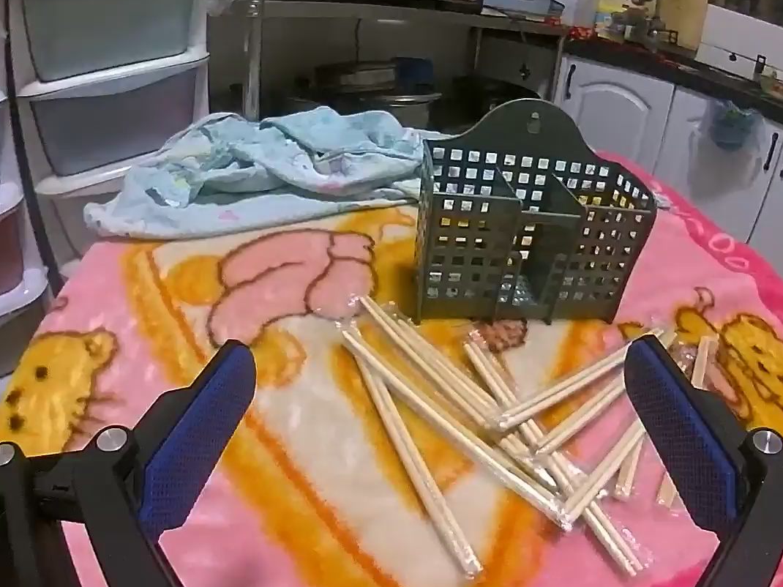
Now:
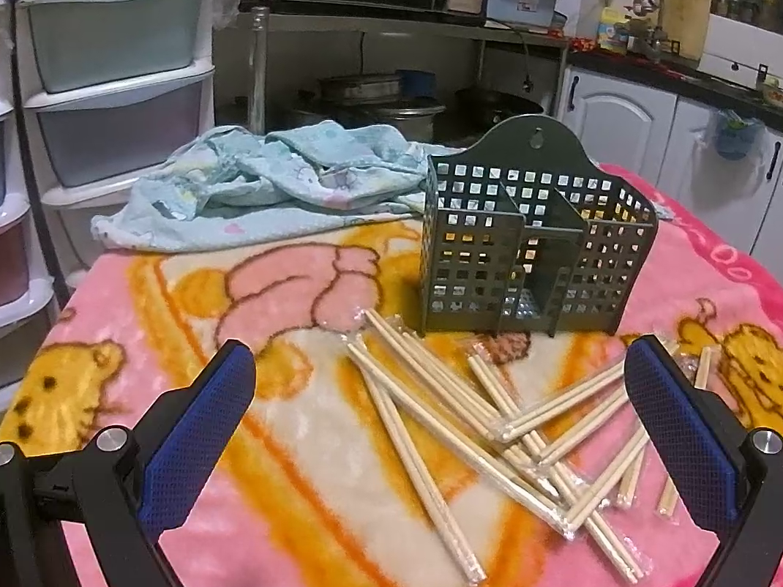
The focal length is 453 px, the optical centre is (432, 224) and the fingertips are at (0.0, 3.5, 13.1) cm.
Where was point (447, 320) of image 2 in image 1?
[443, 307]
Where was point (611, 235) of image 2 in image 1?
[608, 221]
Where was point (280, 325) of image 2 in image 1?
[274, 312]
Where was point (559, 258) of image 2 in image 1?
[556, 245]
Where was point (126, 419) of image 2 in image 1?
[120, 412]
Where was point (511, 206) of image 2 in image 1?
[508, 191]
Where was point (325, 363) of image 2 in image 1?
[319, 351]
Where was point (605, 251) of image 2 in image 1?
[602, 237]
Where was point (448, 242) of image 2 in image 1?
[444, 228]
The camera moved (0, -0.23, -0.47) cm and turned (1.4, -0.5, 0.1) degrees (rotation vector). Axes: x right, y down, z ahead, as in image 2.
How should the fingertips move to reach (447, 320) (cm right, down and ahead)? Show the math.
In image 1: (443, 307)
Lens distortion: small
Corrected for the turn = (443, 307) rotated by (-1.4, 0.5, -0.1) degrees = (447, 318)
Disparity in y = 318 − 320 = -2 px, too small to triangulate
Depth ≈ 34.1 cm
Right of the camera = (x − centre x) × depth / focal length = (447 − 432) × 34.1 / 453 = 1.1 cm
Down from the camera = (y − centre y) × depth / focal length = (320 − 224) × 34.1 / 453 = 7.2 cm
From the fingertips = (right, down, depth) − fingertips = (1.1, 7.2, 34.1) − (0.0, 3.5, 13.1) = (1.1, 3.7, 21.0) cm
Would the fingertips close on that exact spot? no
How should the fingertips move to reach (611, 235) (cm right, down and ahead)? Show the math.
In image 1: (608, 221)
Lens distortion: small
Corrected for the turn = (608, 221) rotated by (-1.4, 0.5, -0.1) degrees = (613, 232)
Disparity in y = 232 − 235 = -3 px, too small to triangulate
Depth ≈ 31.8 cm
Right of the camera ≈ 13.3 cm
Down from the camera ≈ 0.8 cm
From the fingertips = (right, down, depth) − fingertips = (13.3, 0.8, 31.8) − (0.0, 3.5, 13.1) = (13.3, -2.7, 18.7) cm
Would the fingertips close on that exact spot? no
